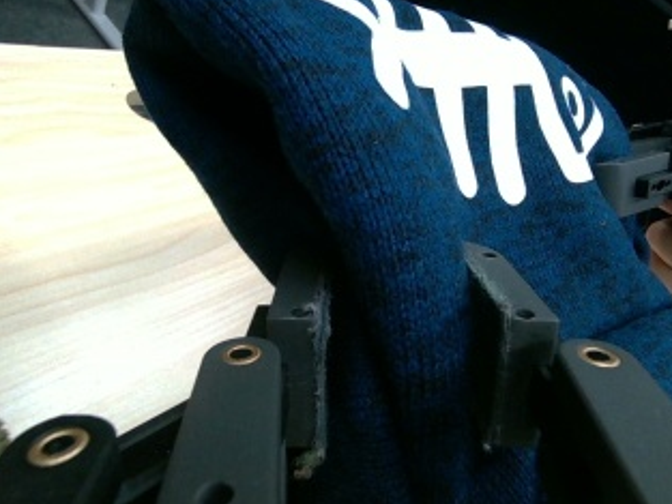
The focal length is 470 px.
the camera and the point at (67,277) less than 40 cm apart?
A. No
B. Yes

B.

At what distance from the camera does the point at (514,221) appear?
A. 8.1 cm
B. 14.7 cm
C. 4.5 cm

B.

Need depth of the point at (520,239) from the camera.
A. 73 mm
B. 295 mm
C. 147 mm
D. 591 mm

C.

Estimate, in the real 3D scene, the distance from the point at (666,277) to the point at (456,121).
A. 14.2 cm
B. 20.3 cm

B.

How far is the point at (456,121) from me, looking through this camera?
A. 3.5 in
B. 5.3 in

B.

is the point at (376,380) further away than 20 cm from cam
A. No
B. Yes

A.

